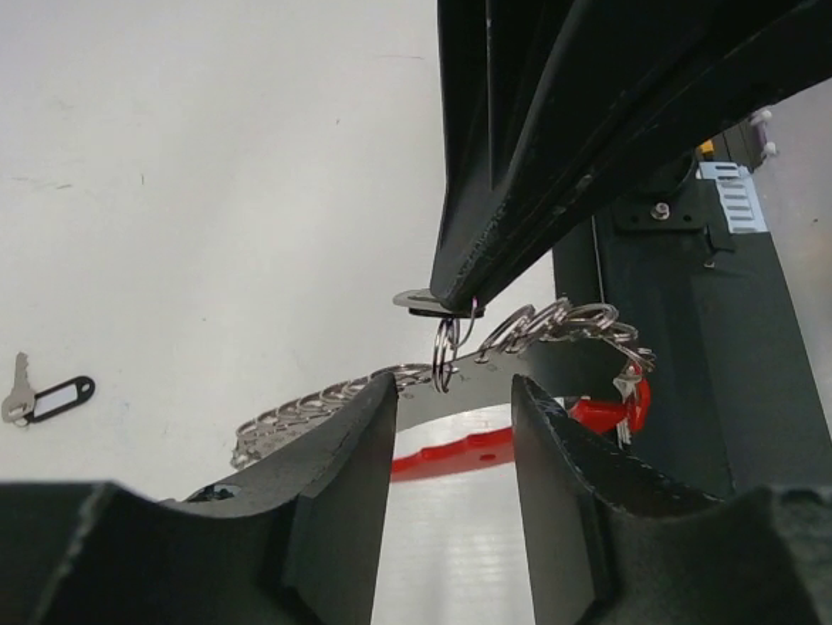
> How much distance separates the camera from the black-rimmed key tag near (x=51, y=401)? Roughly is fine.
Roughly 38 centimetres
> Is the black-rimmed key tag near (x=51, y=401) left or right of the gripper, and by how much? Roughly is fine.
28 centimetres to the left
